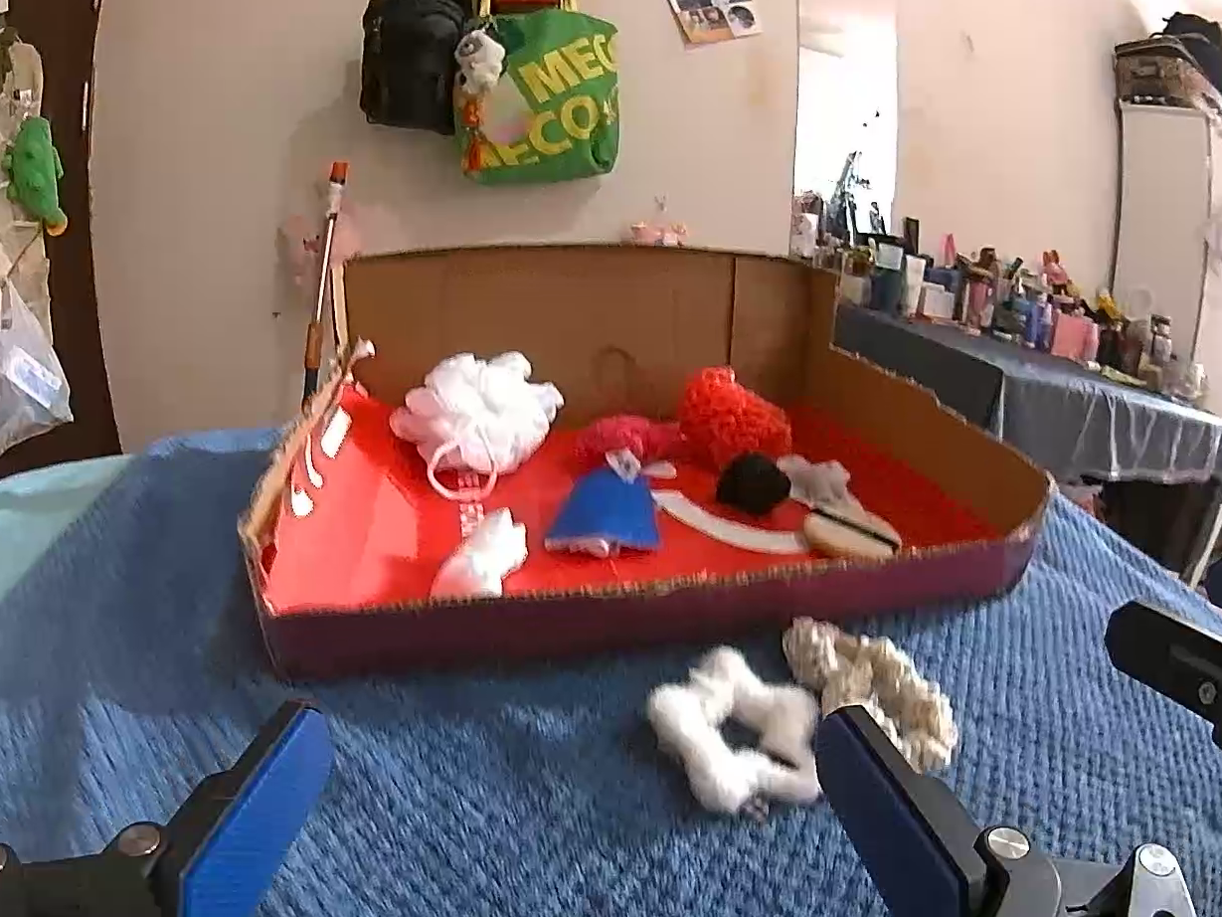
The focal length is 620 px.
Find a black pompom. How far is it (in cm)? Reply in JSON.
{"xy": [755, 482], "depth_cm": 32.5}
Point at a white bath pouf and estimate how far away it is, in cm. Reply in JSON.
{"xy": [476, 411], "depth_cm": 35.6}
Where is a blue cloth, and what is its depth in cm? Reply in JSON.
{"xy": [606, 510], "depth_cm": 30.2}
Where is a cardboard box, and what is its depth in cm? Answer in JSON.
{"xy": [576, 630], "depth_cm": 21.4}
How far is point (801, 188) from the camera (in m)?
1.219
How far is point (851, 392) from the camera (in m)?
0.399
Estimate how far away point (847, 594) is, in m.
0.230
